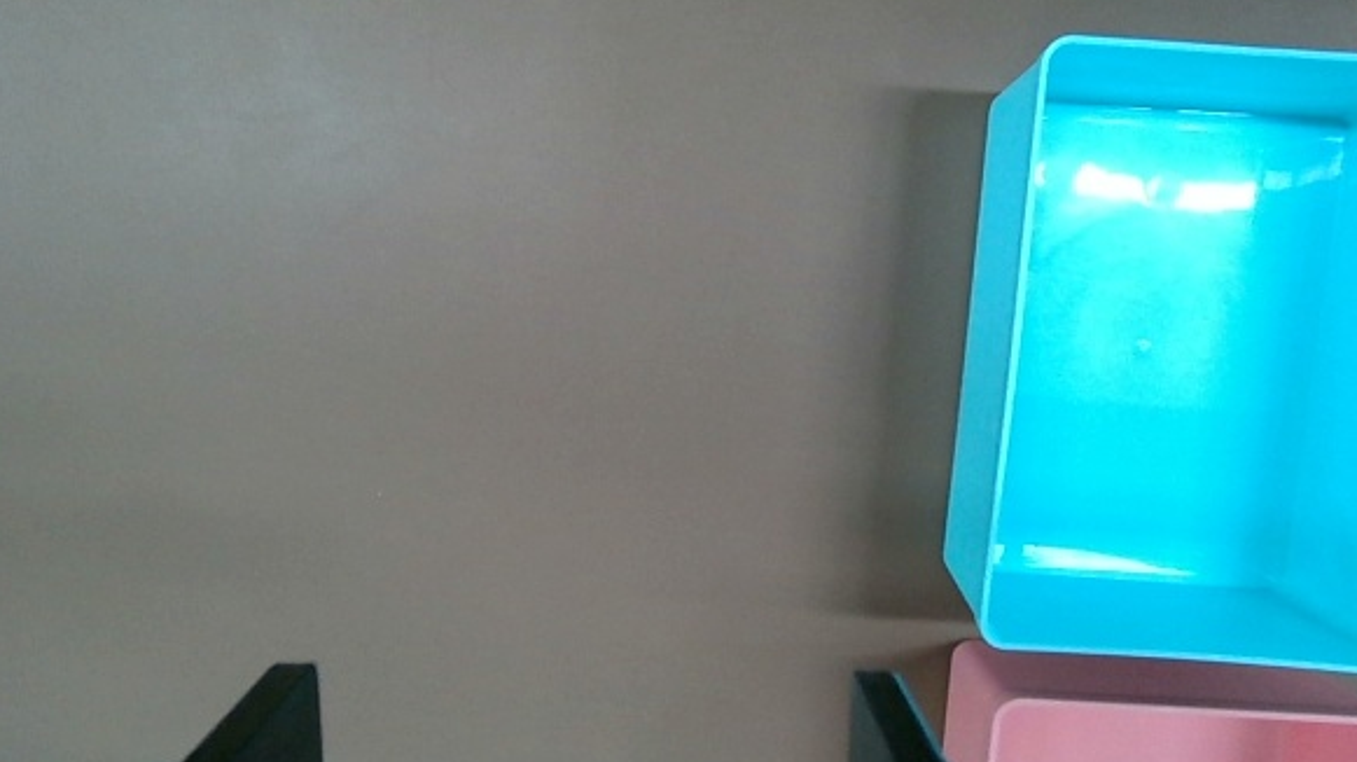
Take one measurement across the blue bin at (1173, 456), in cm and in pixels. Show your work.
Physical size ≈ 31.7 cm
Edge pixels: (1166, 656), (1205, 45)
Size in pixels = √((1205 - 1166)² + (656 - 45)²) = 612 px
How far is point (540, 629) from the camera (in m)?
0.59
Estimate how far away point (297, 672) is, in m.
0.14
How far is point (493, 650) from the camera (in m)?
0.59
